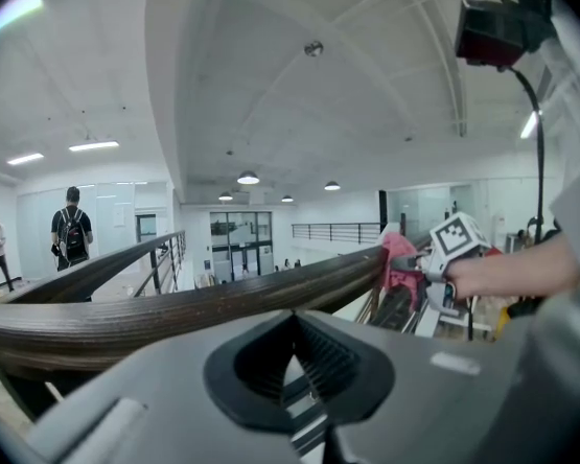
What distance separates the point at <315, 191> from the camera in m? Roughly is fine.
7.2
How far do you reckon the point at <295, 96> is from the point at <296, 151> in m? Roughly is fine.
2.3
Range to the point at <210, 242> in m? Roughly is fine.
6.7
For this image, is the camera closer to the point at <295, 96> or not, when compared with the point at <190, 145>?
Yes
